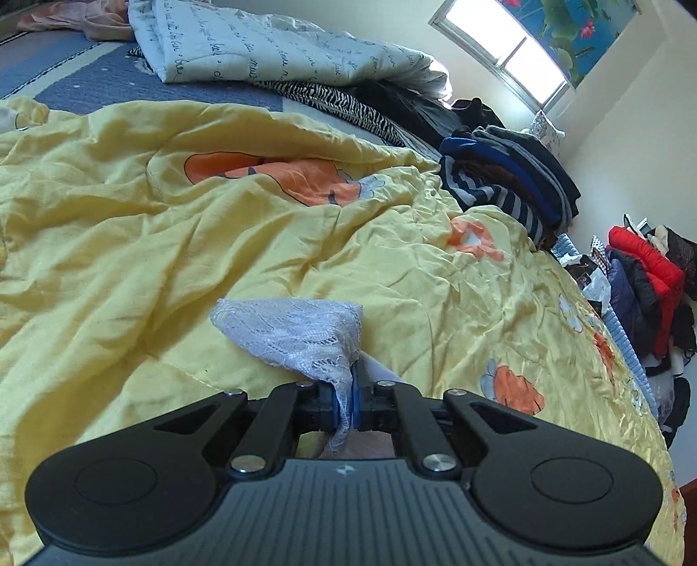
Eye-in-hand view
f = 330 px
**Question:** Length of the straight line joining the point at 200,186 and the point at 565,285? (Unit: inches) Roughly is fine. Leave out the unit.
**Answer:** 24

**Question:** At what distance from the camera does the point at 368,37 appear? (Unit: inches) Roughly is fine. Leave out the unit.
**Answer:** 52

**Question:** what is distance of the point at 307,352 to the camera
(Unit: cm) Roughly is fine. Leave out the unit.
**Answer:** 13

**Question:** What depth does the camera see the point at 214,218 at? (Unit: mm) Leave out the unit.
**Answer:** 197

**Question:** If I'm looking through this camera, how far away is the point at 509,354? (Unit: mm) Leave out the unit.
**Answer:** 270

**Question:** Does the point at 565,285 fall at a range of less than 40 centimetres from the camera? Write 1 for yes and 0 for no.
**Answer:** 0

